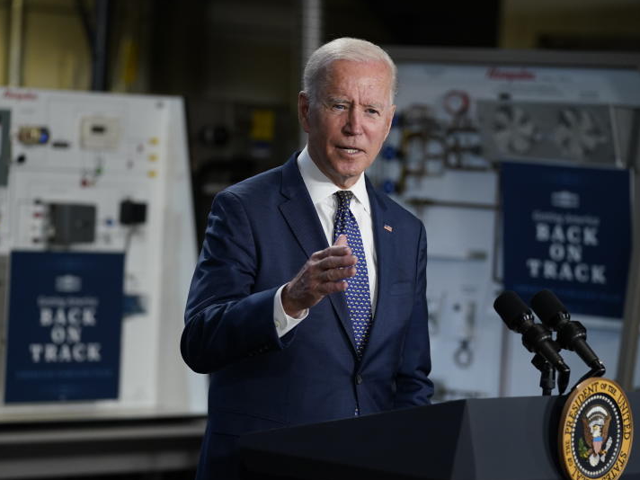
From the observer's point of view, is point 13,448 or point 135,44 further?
point 135,44

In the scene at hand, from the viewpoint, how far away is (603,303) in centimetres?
843

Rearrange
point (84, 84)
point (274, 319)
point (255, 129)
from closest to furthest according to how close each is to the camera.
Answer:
point (274, 319) < point (255, 129) < point (84, 84)

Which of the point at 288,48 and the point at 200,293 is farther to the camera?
the point at 288,48

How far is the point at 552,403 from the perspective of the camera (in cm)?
332

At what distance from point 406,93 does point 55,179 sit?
4.80 ft

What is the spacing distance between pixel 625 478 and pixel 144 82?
44.4 feet

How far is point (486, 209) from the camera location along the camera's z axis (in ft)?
29.9

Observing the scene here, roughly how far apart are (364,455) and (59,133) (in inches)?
219

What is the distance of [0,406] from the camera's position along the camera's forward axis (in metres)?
8.62

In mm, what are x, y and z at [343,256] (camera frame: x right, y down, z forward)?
(34, 24, 3310)

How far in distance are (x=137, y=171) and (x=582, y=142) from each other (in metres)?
1.71

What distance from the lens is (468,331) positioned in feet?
30.1

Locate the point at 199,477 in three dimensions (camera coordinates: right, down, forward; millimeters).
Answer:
(-217, 426, 4197)

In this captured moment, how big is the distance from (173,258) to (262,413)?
506cm

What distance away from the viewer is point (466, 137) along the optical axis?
9.17 m

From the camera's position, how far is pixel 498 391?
9.10 m

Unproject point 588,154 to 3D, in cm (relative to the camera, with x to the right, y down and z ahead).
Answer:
(99, -32, 864)

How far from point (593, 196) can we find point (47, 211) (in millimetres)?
2024

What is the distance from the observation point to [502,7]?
15030 millimetres

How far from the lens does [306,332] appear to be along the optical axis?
13.3ft

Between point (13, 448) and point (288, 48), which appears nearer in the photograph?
point (13, 448)

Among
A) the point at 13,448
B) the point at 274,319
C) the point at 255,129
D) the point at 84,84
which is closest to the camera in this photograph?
the point at 274,319
